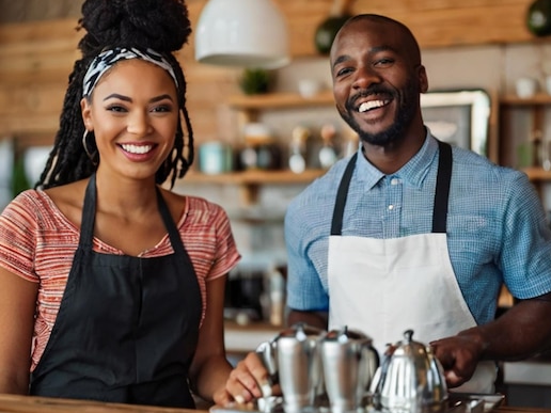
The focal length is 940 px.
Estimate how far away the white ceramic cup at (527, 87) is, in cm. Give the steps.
Edge pixels: (515, 87), (537, 87)
Real size ≈ 11.2 cm
Size in the image = 537 - 515 = 22 px
Depth = focal length × real size / size in the image = 940 × 11.2 / 22 = 478.5 cm
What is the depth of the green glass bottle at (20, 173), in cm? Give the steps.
Edge pixels: (14, 149), (14, 198)
Real size ≈ 30.4 cm
Size in the image = 198 - 149 = 49 px
Depth = focal length × real size / size in the image = 940 × 30.4 / 49 = 583.2 cm
